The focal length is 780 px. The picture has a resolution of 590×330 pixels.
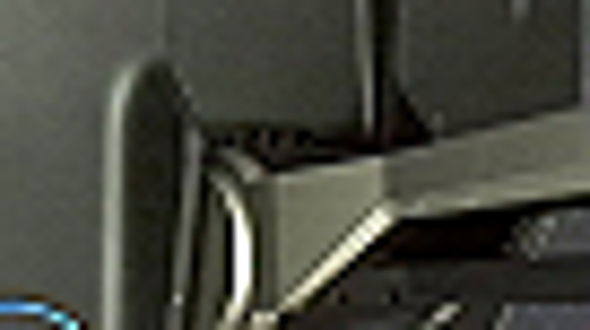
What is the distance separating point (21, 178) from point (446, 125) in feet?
1.14

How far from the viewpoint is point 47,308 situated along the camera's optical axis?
44.7cm

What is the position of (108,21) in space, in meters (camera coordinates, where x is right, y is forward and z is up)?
(-0.113, 0.464, 0.086)

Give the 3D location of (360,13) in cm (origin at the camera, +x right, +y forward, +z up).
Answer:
(4.9, 62.3, 11.8)

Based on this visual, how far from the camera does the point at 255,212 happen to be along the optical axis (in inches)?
17.18

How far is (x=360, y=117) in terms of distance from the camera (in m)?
0.62

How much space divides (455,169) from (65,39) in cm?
23.9

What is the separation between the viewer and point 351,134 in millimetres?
617

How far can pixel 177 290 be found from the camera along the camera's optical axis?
463 millimetres

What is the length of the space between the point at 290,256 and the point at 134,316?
122mm

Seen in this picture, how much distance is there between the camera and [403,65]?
611 millimetres

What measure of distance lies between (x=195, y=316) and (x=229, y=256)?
53 millimetres

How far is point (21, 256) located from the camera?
0.44 metres

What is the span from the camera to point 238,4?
0.56 metres

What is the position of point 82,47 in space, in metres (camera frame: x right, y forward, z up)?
(-0.126, 0.455, 0.069)

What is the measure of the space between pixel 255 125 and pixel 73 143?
154mm

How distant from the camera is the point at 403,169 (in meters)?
0.38

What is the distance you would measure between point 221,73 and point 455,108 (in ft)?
0.67
